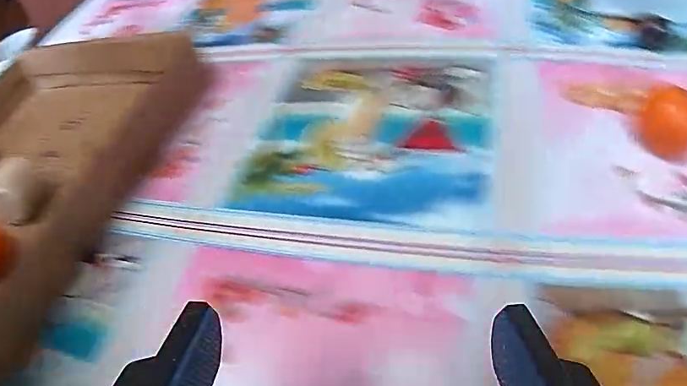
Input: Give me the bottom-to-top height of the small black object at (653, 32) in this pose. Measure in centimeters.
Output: 1.8
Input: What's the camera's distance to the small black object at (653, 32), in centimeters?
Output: 27.0
